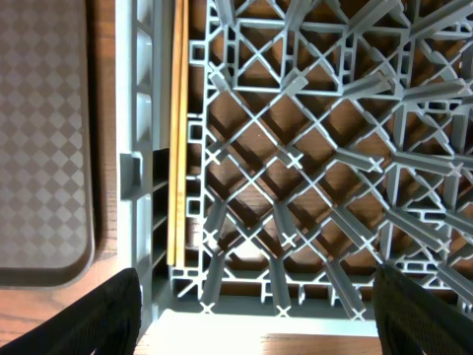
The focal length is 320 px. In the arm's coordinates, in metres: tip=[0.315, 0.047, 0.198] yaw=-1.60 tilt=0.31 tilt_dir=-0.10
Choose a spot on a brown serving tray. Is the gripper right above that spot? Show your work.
Brown serving tray: pixel (18, 238)
Where the gripper would land: (250, 187)
Gap right in the picture ≈ -0.223 m
Gap up in the picture ≈ -0.051 m
Picture right, in the arm's axes = (cos(yaw), sin(yaw)) = (cos(-1.60), sin(-1.60)) = (-0.029, -1.000)
Picture up, in the arm's axes = (-sin(yaw), cos(yaw)) = (1.000, -0.029)
Move = gap right × picture right + gap up × picture up = -0.223 × (-0.029, -1.000) + (-0.051) × (1.000, -0.029) = (-0.045, 0.224) m
Target = tip + move = (0.315, 0.047) + (-0.045, 0.224) = (0.270, 0.271) m
Length of the move = √((-0.045)² + 0.224²) = 0.228 m
Lined up (within 0.02 m)? 0.228 ≥ 0.02, so no
